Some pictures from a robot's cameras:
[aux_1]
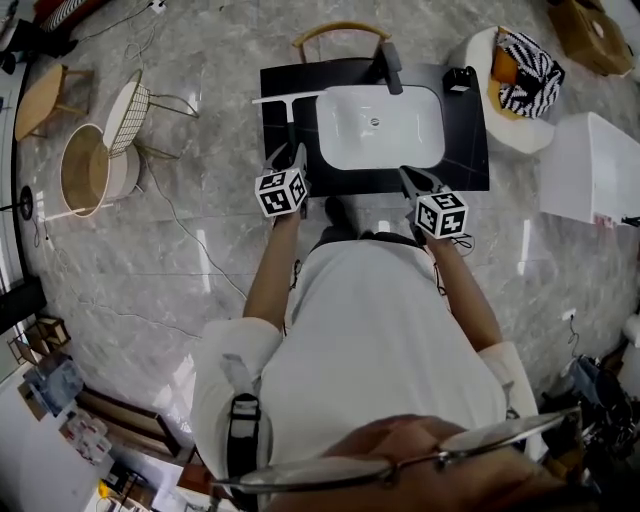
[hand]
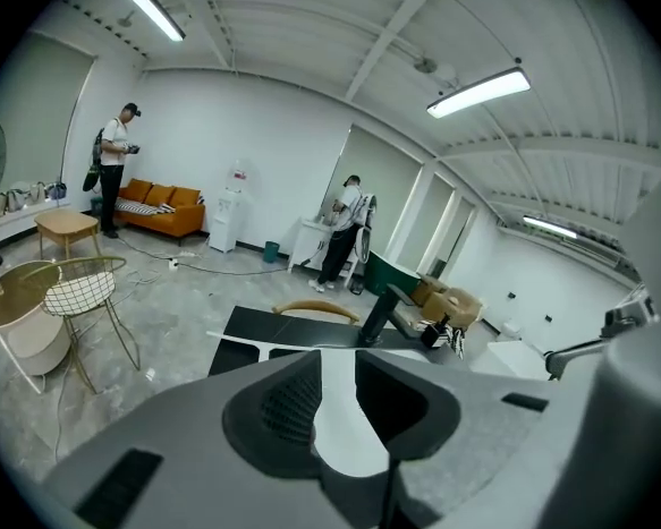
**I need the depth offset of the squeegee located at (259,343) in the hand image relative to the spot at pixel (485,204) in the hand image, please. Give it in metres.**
-2.65

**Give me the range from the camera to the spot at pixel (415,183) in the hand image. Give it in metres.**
2.79

